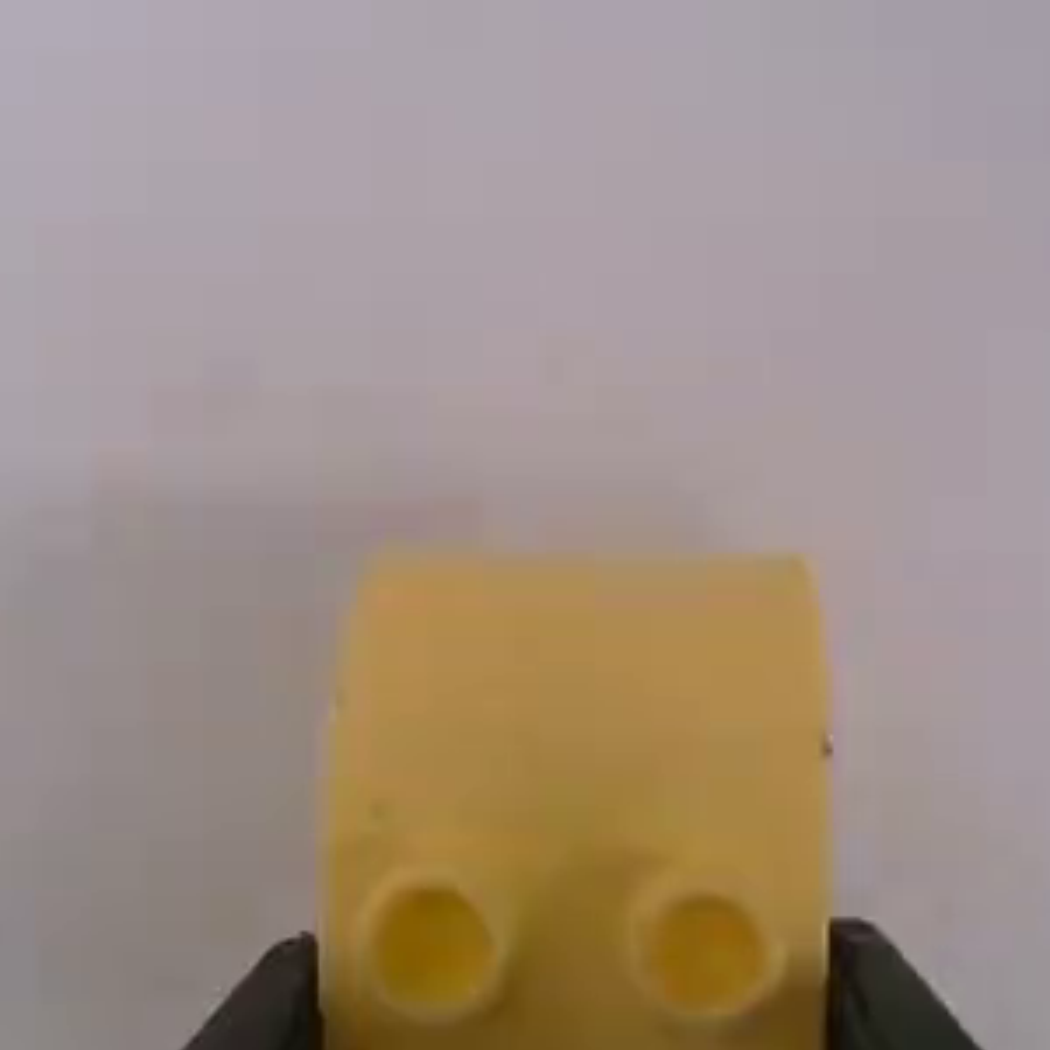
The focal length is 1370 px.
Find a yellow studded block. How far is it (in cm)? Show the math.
Pixel: (575, 820)
Edges: (323, 941), (824, 941)
Apparent span = 824 − 323 = 501 px
True span ≈ 3.1 cm
Depth = focal length × true span / apparent span = 1370 × 3.1 / 501 = 8.5 cm
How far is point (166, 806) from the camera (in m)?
0.128
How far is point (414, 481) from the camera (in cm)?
13.1
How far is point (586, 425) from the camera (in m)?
0.133
